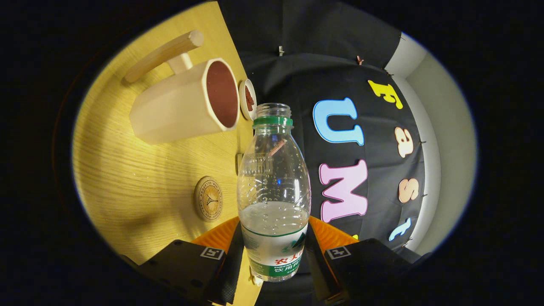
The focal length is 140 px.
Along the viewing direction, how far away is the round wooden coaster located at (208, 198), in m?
0.221 metres
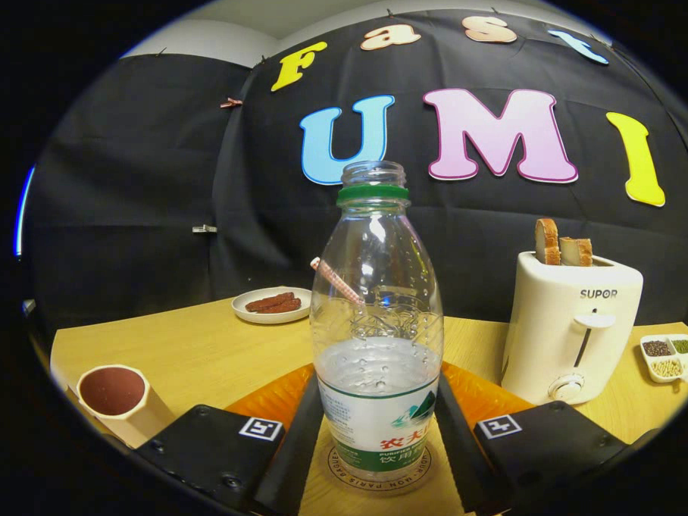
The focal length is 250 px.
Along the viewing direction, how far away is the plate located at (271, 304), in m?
0.516 metres
